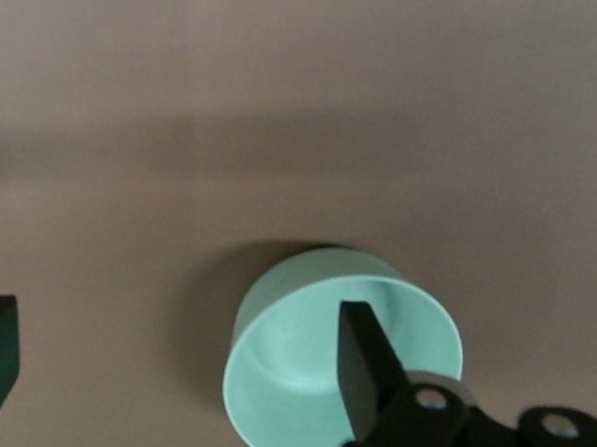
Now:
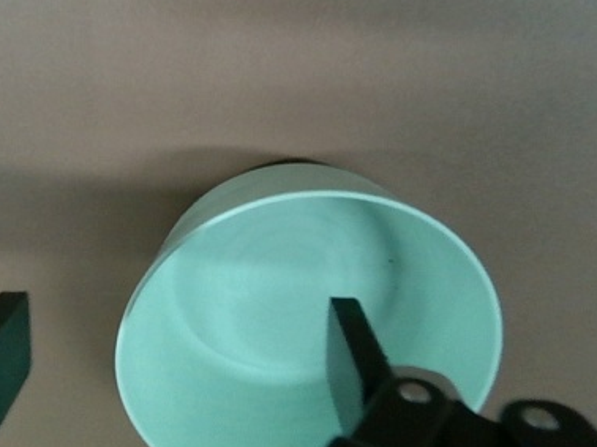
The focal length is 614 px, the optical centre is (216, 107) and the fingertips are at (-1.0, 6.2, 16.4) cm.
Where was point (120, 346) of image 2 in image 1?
[226, 386]
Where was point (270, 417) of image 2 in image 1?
[318, 418]
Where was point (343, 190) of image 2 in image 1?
[367, 274]
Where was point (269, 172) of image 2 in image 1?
[314, 257]
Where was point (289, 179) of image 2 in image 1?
[328, 263]
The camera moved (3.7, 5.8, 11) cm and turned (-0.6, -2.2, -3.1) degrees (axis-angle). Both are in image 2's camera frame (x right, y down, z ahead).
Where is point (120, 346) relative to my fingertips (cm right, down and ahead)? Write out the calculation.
In image 1: (226, 386)
Lens distortion: small
Without the rotation = (226, 386) rotated by (0.6, 2.2, 3.1) degrees = (235, 379)
Parallax in x = 235 - 120 = 115 px
Pixels from centre = 235 - 216 = 19 px
Depth = (focal length * move right - pixels from centre * move ahead) / parallax = (614 * 3.7 - 19 * 11) / 115 = (2271.8 - 209) / 115 = 2062.8 / 115 = 17.9 cm
Right of the camera = (x - centre x) * depth / focal length = (120 - 216) * 17.9 / 614 = -2.8 cm
Down from the camera = (y - centre y) * depth / focal length = (346 - 107) * 17.9 / 614 = 7.0 cm
Offset = (right, down, depth) - fingertips = (-2.8, 7.0, 17.9) - (-1.0, 6.2, 16.4) = (-1.8, 0.8, 1.5) cm
Between the fingers? maybe
